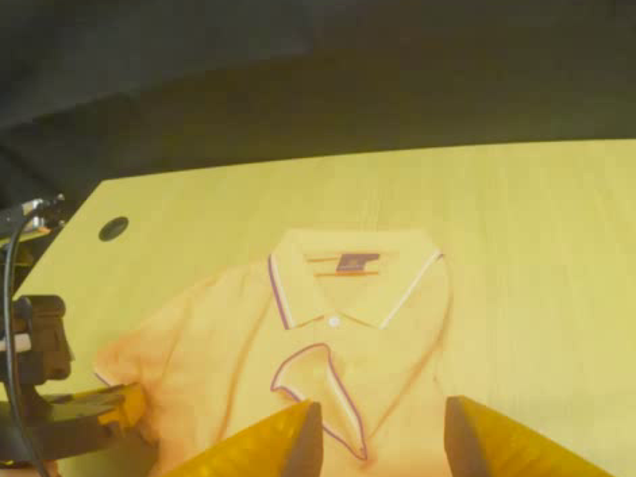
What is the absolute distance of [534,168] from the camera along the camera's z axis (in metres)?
0.494

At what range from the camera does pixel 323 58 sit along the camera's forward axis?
1.645ft

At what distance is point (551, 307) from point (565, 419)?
0.396 ft

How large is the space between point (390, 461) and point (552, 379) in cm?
14.3

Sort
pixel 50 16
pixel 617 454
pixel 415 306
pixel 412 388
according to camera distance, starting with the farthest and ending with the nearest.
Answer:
pixel 50 16, pixel 415 306, pixel 412 388, pixel 617 454

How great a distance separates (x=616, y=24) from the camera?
0.359 m

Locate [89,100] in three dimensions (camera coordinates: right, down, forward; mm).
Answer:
(-389, -250, 618)

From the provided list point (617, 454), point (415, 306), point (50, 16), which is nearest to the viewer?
point (617, 454)

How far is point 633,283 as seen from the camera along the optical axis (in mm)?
323

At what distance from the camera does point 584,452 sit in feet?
0.750

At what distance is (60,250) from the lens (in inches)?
24.49

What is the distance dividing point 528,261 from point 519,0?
1.081 ft

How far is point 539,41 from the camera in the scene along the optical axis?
1.345 ft

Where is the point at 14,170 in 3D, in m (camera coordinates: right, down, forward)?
(-0.678, -0.155, 0.773)

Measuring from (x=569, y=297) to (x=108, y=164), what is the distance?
2.479 ft

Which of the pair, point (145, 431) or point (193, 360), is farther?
point (193, 360)

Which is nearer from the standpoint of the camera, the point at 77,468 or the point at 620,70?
the point at 77,468

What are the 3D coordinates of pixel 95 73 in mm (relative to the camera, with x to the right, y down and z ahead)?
(-365, -286, 579)

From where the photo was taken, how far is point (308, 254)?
47.0 cm

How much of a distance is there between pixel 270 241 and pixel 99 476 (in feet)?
1.164

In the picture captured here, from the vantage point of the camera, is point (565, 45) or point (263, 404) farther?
point (565, 45)

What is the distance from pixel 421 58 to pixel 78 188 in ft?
2.337

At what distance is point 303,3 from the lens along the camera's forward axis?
1.456ft
